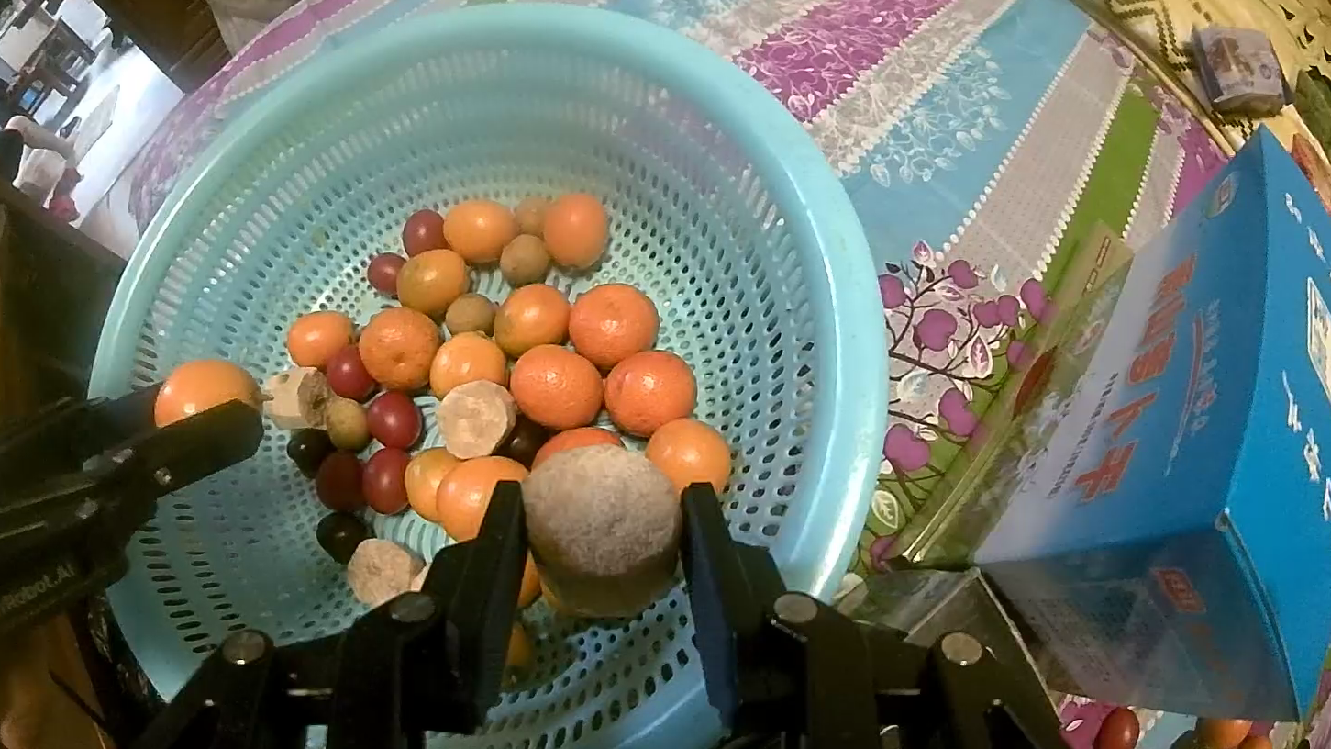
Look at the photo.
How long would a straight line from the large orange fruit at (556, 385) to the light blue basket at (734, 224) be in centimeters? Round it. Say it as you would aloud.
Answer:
ten centimetres
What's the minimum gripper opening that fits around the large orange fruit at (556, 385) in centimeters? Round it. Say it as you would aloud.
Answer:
four centimetres
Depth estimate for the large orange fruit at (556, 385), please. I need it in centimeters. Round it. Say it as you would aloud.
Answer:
twenty-four centimetres
